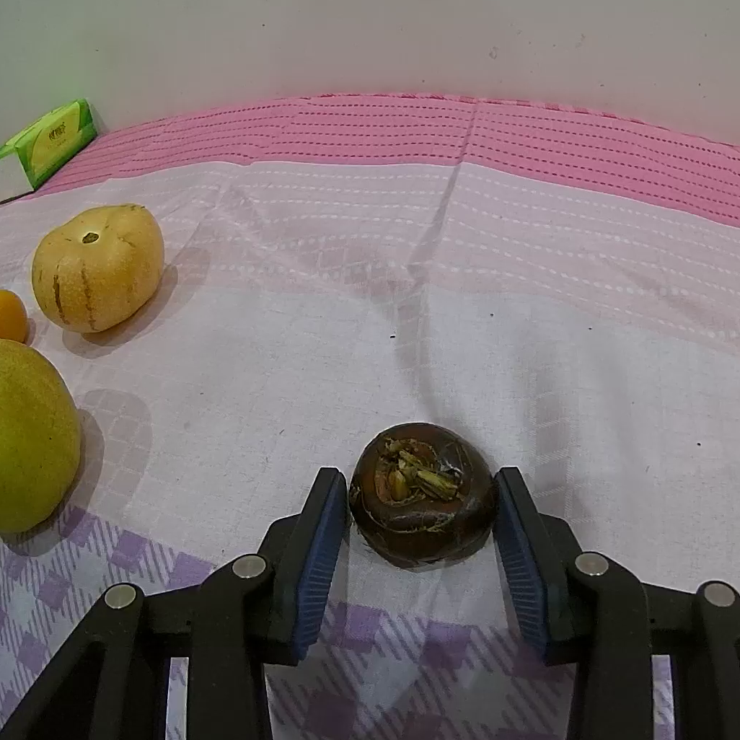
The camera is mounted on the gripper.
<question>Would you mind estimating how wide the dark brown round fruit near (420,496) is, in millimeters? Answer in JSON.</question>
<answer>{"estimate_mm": 36}</answer>
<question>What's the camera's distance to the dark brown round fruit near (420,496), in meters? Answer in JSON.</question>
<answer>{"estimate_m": 0.104}</answer>
